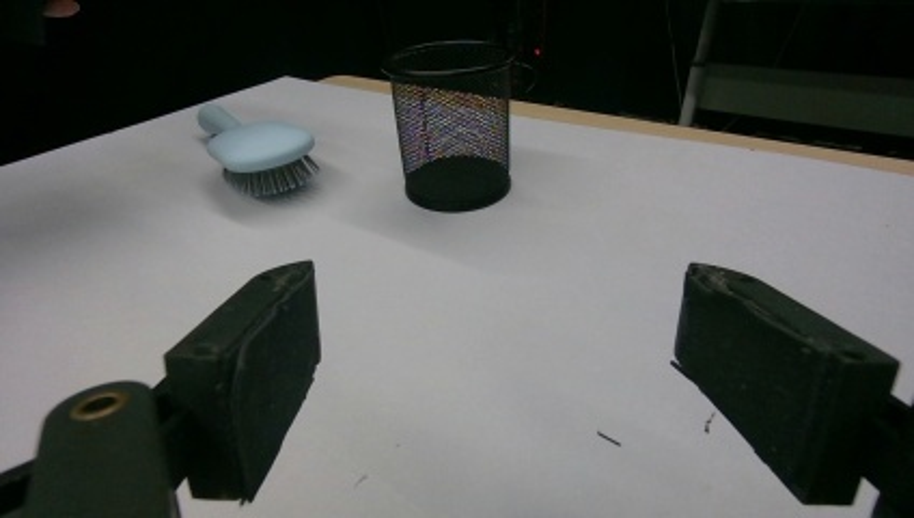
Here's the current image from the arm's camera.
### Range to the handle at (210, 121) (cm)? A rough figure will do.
about 47 cm

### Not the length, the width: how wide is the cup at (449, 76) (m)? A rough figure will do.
about 0.07 m

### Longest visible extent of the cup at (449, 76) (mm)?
about 125 mm

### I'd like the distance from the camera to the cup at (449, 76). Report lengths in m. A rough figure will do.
about 0.28 m

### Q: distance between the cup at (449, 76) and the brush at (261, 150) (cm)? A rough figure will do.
about 16 cm

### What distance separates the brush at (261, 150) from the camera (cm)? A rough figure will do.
about 34 cm

